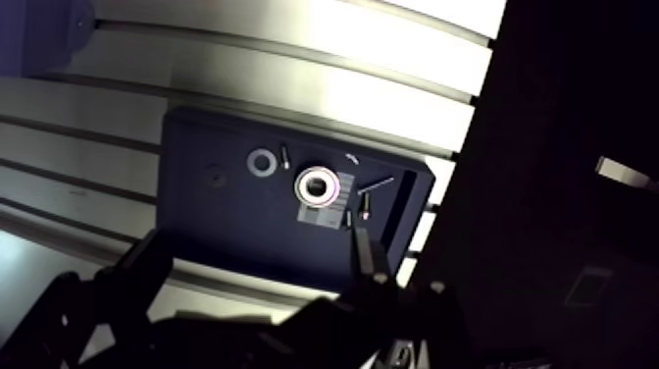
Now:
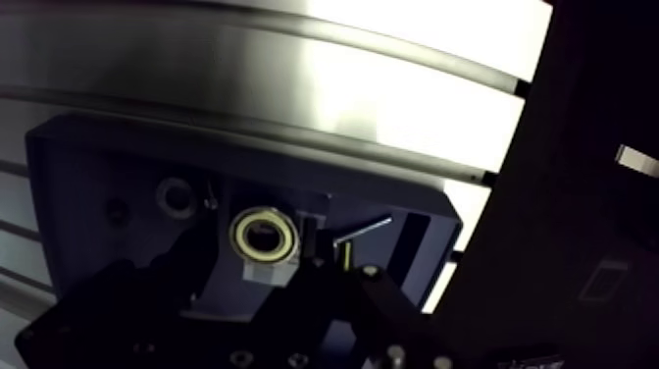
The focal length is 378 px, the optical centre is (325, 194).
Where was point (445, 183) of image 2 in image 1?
[426, 158]
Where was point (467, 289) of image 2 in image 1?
[456, 293]
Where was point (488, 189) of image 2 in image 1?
[454, 163]
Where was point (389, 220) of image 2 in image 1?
[392, 179]
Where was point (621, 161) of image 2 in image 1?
[600, 171]
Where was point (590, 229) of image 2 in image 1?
[573, 236]
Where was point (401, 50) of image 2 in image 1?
[400, 78]
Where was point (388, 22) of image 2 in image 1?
[393, 62]
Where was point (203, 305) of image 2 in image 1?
[266, 242]
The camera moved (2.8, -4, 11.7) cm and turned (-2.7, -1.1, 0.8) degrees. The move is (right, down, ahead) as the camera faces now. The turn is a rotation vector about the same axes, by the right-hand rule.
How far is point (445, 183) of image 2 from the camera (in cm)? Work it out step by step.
Same point in image 1: (426, 158)
Lens distortion: small
Corrected for the turn = (426, 158) rotated by (2.7, 1.1, -0.8) degrees = (434, 138)
Disparity in y = 138 - 183 = -45 px
Pixels from centre = 138 - 194 = -56 px
Depth = (focal length * move down - pixels from centre * move ahead) / disparity = (378 * (-4) - (-56) * 11.7) / (-45) = (-1512 - (-655.2)) / (-45) = -856.8 / (-45) = 19.0 cm
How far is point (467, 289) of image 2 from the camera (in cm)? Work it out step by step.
Same point in image 1: (456, 293)
Lens distortion: too large to triangulate
Depth ~ 144.9 cm
